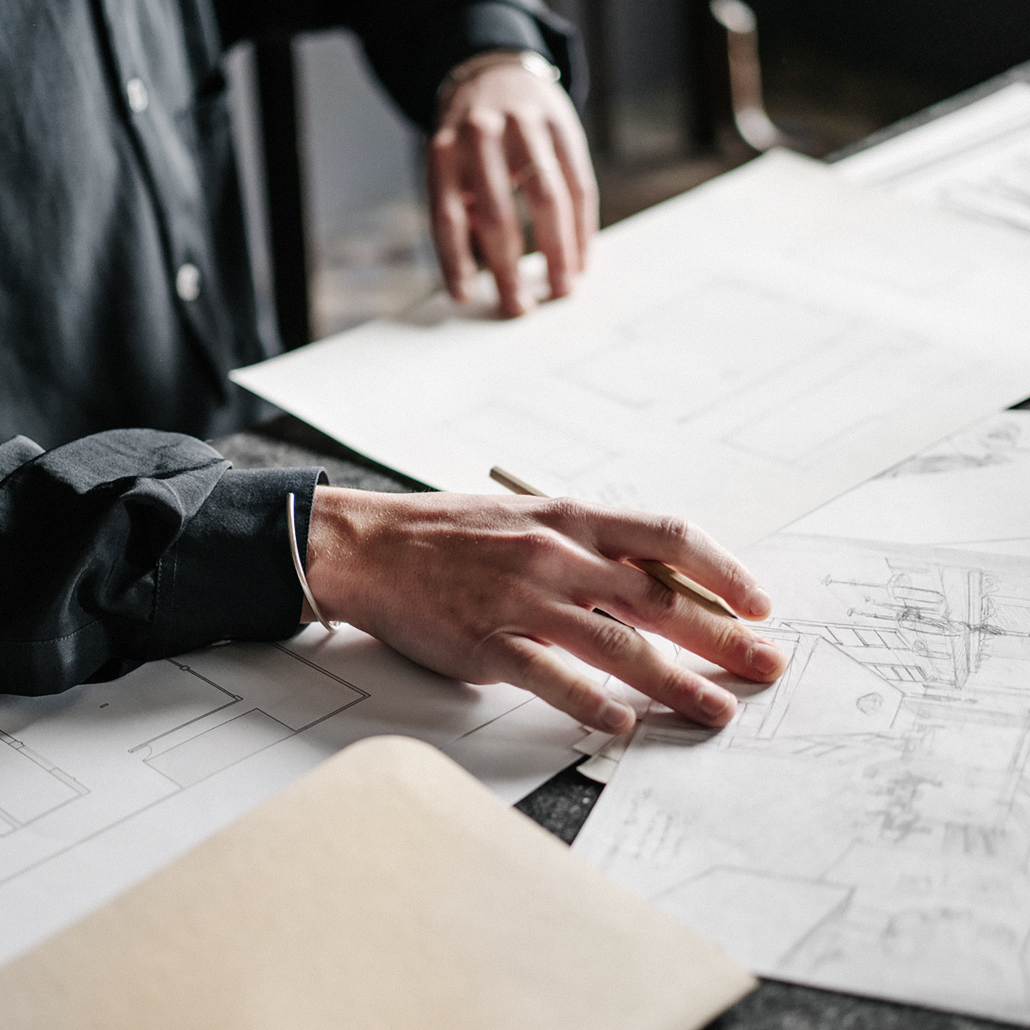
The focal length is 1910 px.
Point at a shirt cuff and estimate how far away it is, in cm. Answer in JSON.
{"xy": [236, 563], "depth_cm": 74.7}
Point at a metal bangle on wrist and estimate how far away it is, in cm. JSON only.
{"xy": [492, 63], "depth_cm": 109.1}
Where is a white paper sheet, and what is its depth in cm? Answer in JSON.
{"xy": [730, 355], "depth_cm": 92.5}
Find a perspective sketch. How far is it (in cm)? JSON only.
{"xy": [939, 784], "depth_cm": 66.0}
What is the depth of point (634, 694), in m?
0.72
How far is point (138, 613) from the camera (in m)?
0.74
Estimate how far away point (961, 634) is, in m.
0.73
